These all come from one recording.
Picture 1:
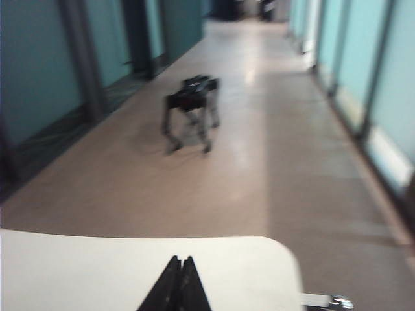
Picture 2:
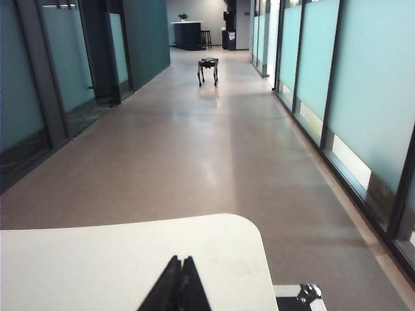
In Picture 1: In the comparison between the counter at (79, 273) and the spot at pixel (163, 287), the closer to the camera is the spot at pixel (163, 287).
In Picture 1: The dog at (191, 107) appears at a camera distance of 2.14 meters.
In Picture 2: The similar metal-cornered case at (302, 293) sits 0.61 meters from the camera.
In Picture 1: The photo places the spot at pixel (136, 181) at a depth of 1.92 meters.
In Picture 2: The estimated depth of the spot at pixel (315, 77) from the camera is 2.48 meters.
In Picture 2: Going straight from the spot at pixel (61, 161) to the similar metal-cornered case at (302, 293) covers 2.24 meters.
